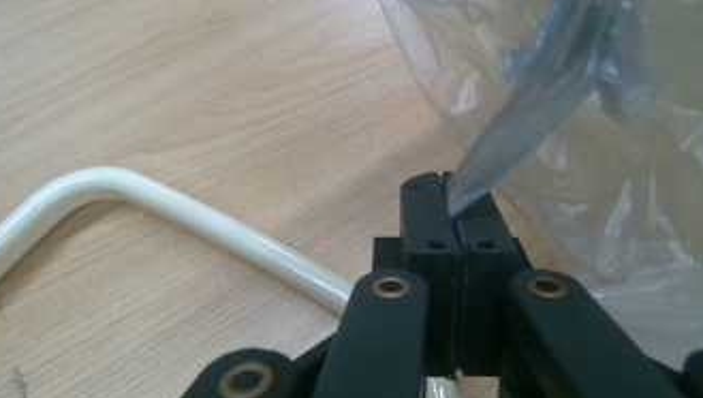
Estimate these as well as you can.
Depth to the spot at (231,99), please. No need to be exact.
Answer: The depth is 20 centimetres.
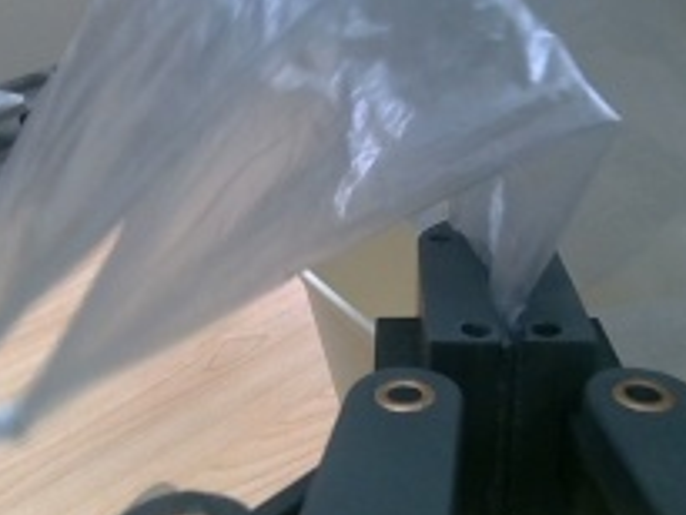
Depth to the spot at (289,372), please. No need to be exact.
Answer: The depth is 33 centimetres.
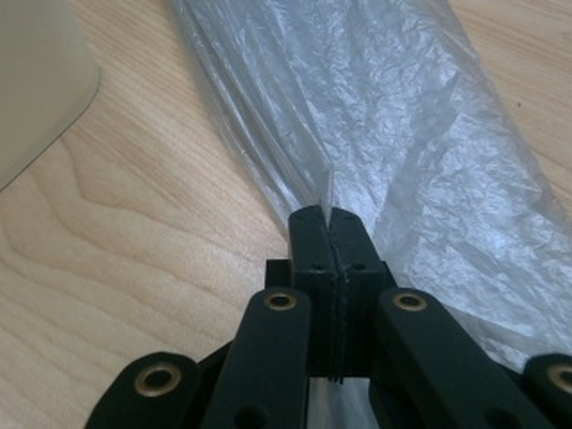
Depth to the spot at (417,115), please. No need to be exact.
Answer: The depth is 12 centimetres.
